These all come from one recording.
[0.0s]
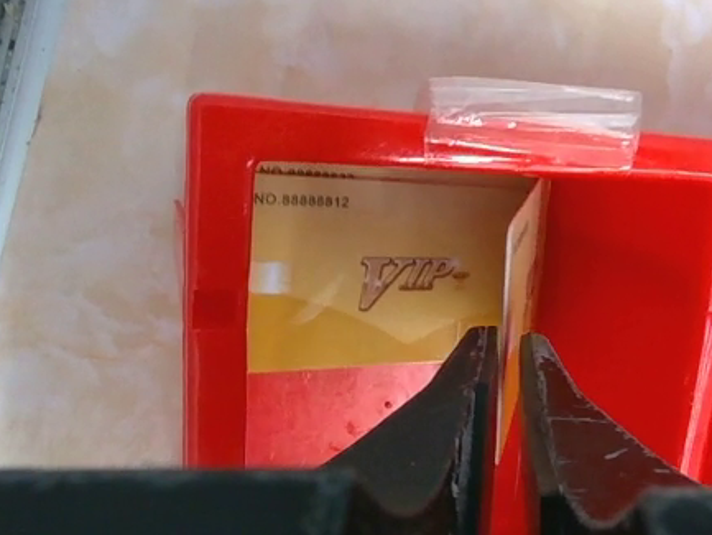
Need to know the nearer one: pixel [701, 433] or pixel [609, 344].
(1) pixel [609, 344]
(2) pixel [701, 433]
(2) pixel [701, 433]

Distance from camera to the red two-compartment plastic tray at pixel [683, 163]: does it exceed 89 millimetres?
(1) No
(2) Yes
(2) Yes

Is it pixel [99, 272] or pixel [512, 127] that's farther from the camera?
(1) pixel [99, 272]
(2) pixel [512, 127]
(1) pixel [99, 272]

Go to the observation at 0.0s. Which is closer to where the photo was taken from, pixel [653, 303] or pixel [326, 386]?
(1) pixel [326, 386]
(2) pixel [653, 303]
(2) pixel [653, 303]

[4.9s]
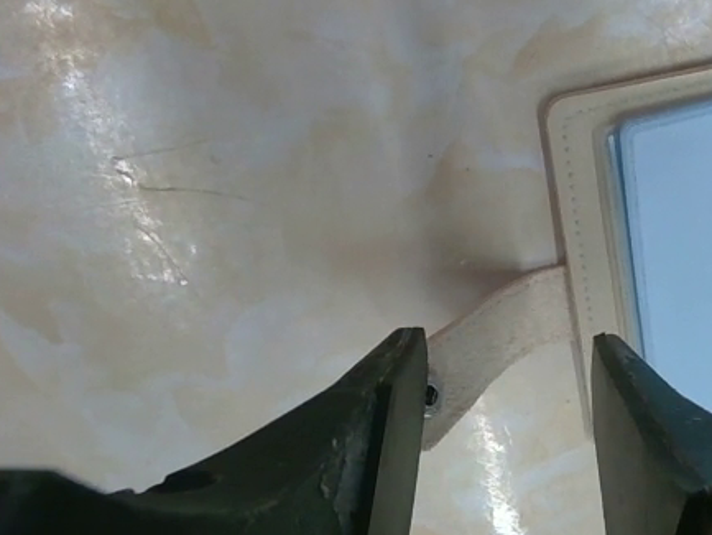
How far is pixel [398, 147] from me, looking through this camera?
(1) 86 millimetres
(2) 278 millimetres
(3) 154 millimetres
(3) 154 millimetres

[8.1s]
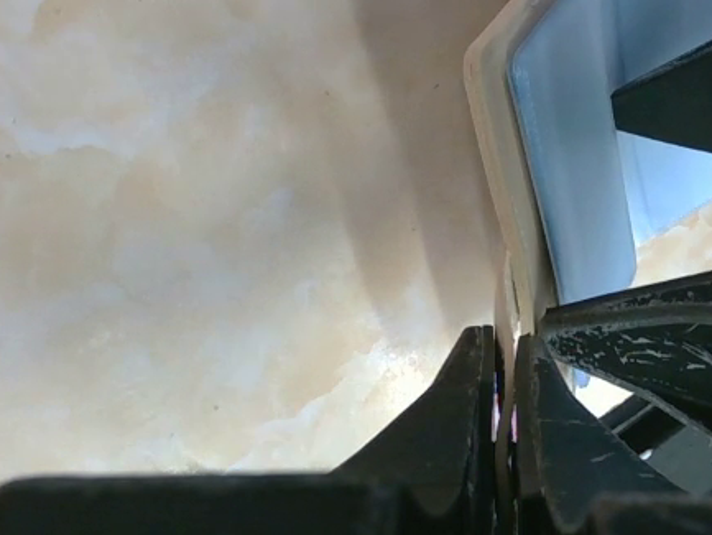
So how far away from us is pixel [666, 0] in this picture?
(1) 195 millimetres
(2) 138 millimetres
(1) 195 millimetres

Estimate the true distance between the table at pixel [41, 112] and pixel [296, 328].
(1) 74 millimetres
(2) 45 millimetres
(1) 74 millimetres

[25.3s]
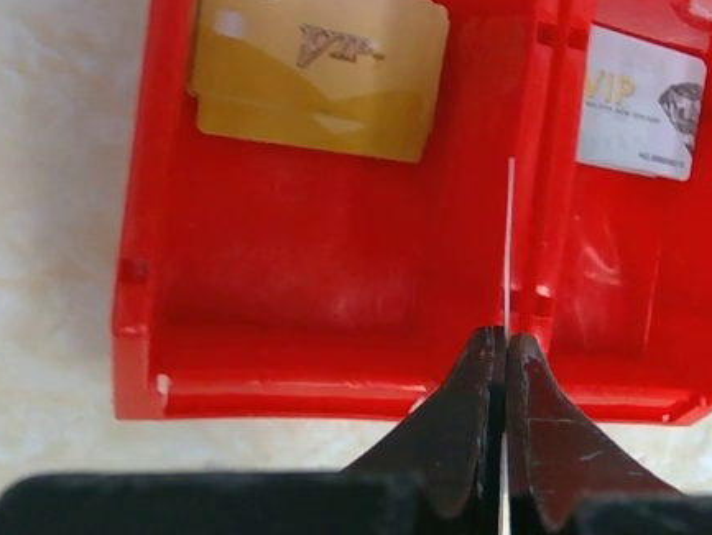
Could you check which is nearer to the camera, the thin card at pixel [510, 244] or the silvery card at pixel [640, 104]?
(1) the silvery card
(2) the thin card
(2) the thin card

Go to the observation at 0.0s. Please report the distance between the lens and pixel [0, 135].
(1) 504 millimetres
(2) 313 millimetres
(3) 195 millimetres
(3) 195 millimetres

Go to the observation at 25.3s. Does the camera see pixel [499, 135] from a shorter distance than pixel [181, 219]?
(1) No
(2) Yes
(2) Yes

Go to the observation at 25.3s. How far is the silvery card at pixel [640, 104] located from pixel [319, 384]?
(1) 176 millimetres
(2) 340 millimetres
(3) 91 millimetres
(1) 176 millimetres

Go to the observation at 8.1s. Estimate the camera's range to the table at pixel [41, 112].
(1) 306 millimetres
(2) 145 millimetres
(2) 145 millimetres

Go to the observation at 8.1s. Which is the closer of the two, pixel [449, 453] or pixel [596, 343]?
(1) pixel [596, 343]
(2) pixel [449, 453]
(2) pixel [449, 453]

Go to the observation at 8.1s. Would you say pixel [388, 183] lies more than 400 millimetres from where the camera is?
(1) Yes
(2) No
(2) No

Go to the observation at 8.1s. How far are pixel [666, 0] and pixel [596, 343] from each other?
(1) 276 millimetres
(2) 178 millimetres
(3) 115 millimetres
(3) 115 millimetres

